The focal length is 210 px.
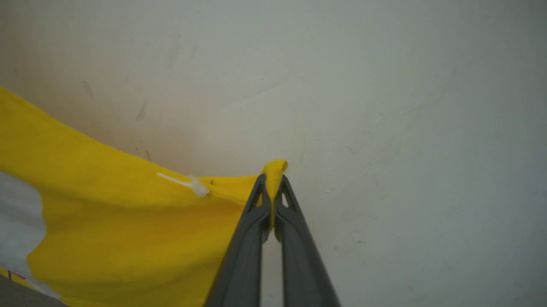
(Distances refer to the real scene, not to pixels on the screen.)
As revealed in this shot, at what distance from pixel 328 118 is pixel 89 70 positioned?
23.8cm

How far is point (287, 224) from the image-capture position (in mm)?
71

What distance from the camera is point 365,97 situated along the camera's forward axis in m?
0.18

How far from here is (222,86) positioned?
195 millimetres

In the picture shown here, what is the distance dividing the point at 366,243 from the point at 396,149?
0.454 feet

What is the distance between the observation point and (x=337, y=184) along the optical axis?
231mm

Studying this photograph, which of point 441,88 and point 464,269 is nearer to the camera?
point 441,88

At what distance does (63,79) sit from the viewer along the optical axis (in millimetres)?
211

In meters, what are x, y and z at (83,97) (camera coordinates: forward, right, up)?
(0.219, -0.203, 0.058)

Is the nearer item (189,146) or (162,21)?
(162,21)

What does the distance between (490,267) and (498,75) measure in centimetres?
25.3

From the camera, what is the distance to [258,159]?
227 millimetres

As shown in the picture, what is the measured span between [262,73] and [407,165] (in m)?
0.17

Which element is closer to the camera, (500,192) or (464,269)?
(500,192)

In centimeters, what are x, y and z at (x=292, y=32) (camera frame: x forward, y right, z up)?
(17.1, 1.7, 9.8)

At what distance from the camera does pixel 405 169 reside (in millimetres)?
212

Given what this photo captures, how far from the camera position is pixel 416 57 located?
16.8 cm
